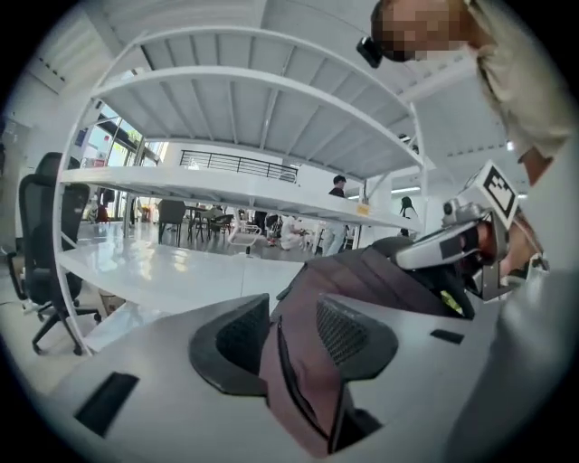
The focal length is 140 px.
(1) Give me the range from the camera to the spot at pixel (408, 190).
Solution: Approx. 3.712 meters.
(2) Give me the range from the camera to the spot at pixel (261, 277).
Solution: Approx. 0.670 meters.
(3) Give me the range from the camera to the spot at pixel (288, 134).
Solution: Approx. 0.706 meters.
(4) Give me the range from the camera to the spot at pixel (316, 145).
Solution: Approx. 0.786 meters.
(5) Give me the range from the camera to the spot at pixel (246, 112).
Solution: Approx. 0.531 meters.
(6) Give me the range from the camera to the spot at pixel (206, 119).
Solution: Approx. 0.563 meters.
